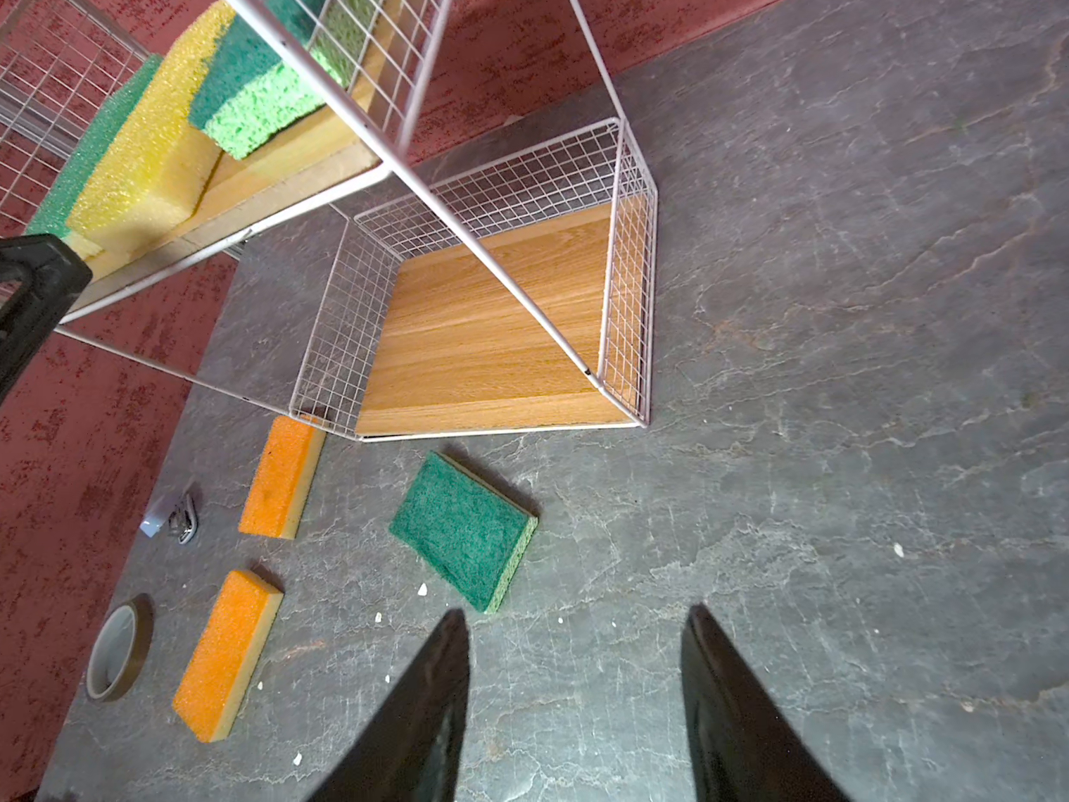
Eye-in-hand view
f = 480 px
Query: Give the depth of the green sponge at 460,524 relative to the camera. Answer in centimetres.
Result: 35.9 centimetres
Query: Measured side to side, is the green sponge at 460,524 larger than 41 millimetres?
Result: yes
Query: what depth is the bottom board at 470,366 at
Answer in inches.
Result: 16.7 inches
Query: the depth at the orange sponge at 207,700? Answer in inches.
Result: 16.5 inches
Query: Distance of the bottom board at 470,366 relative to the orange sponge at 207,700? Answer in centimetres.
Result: 36.1 centimetres
